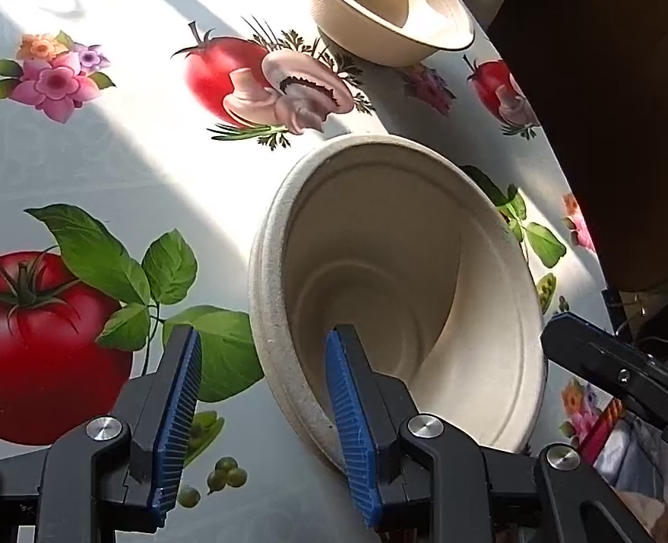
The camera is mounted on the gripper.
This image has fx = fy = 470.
pixel (497, 4) distance from lens ... 53.7 centimeters.
pixel (494, 274) depth (from camera) ... 19.3 centimeters.
pixel (68, 188) z-depth ... 15.5 centimeters.
nearer to lens (pixel (571, 379) / pixel (178, 365)) ... Pixel (178, 365).
pixel (72, 230) distance to camera ... 15.1 centimeters.
pixel (126, 195) depth ... 16.7 centimeters.
direct distance pixel (178, 365)–pixel (571, 379) ... 26.4 centimeters.
